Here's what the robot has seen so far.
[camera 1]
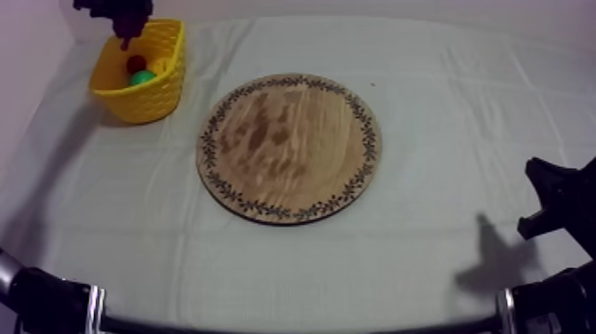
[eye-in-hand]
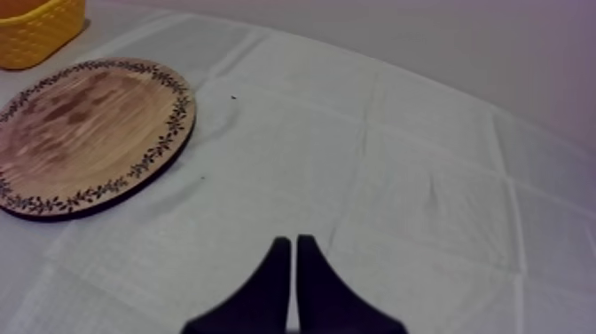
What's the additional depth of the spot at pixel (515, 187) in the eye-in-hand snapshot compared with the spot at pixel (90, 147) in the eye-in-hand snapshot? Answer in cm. 11.6cm
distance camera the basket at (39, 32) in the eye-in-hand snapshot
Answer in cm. 36.8cm
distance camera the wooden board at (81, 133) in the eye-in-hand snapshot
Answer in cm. 32.1cm
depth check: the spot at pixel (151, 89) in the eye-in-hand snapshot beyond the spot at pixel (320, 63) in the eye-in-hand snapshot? No
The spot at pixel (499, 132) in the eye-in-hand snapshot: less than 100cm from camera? Yes
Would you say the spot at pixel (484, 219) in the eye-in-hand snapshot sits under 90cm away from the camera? Yes
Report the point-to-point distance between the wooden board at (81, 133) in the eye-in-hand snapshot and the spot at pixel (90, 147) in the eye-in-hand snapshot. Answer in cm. 2.8cm
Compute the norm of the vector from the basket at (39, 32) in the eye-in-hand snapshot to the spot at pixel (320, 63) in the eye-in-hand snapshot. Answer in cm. 44.5cm
